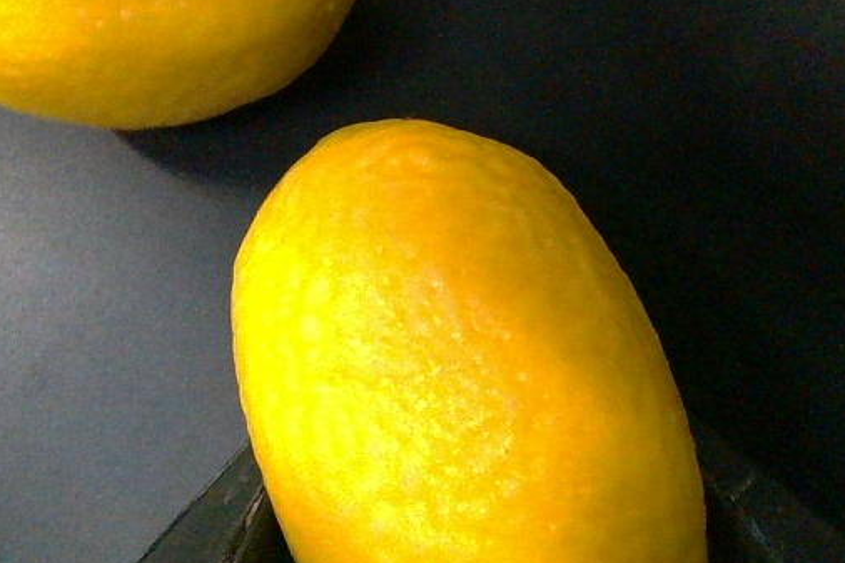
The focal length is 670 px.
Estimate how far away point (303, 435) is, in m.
0.07
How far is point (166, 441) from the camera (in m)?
0.12
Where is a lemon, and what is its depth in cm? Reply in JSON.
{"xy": [473, 440], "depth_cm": 6.2}
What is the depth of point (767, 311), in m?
0.12
